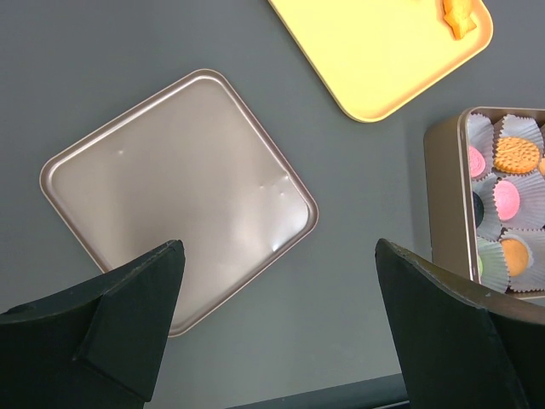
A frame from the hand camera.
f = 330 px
- Where should a text box go to avoid covering the tan square lid, right or left?
- Right.
- Which side edge of the image, right or left, would the tan square lid reach if pushed sideways along the longest route out?
- Right.
